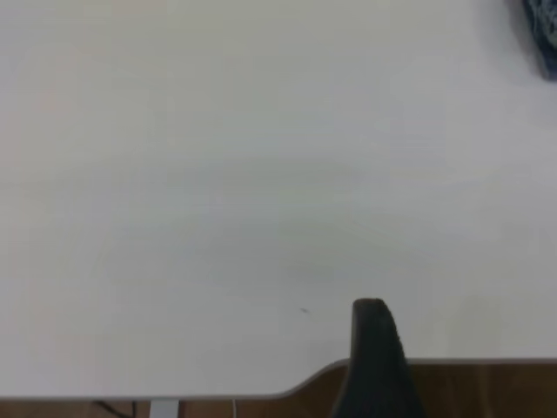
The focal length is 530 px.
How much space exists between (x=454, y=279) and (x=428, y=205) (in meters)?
0.07

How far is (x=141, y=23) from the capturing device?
545 mm

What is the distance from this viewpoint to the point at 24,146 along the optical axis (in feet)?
1.53

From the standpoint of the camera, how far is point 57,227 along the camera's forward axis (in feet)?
1.39

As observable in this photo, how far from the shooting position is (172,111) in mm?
485

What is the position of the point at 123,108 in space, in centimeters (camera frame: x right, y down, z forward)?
(-14.6, -9.7, 48.7)

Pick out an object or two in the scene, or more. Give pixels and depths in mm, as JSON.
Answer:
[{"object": "pants", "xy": [543, 35], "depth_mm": 504}]

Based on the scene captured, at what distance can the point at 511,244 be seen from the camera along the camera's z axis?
1.356ft

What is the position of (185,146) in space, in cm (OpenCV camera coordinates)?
(-8.5, -5.9, 46.4)

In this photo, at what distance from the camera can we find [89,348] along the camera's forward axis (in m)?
0.37

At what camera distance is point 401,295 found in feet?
1.28

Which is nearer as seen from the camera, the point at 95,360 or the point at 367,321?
the point at 367,321

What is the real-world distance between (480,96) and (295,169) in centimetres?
18.8

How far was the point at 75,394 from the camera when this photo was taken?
1.166 ft

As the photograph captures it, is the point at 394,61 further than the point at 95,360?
Yes

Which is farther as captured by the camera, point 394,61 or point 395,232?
point 394,61

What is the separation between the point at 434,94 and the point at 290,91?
133 millimetres

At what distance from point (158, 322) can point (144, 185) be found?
0.398 ft
